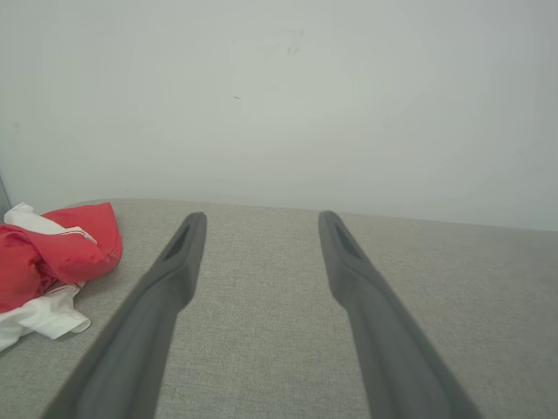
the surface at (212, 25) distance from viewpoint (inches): 20
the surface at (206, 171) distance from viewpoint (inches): 26
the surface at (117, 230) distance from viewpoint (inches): 15
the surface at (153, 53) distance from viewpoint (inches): 21
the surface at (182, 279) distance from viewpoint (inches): 3
